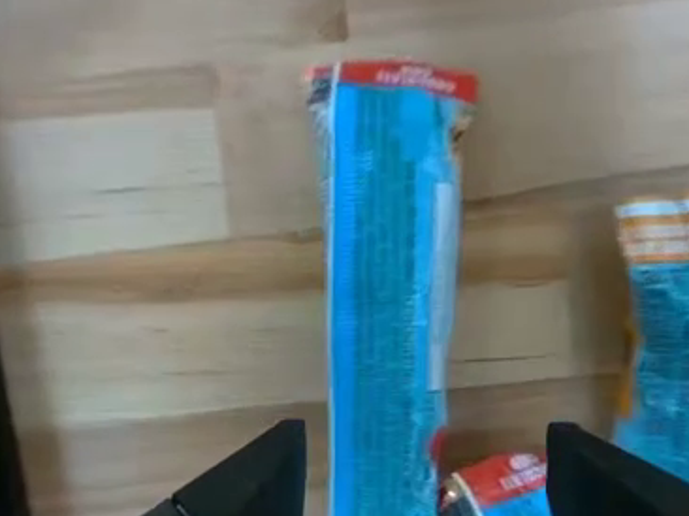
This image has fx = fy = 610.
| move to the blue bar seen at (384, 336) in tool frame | 7 millimeters to the left, 12 millimeters up and 26 millimeters forward |
